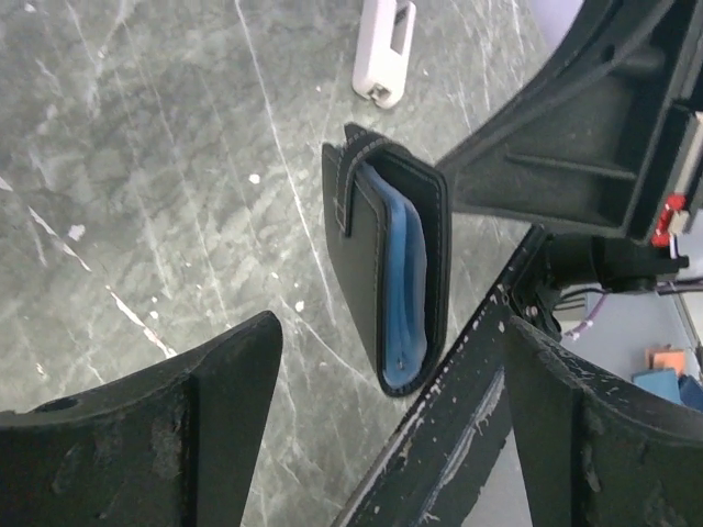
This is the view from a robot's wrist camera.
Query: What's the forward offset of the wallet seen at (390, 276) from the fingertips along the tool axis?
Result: 0.7 cm
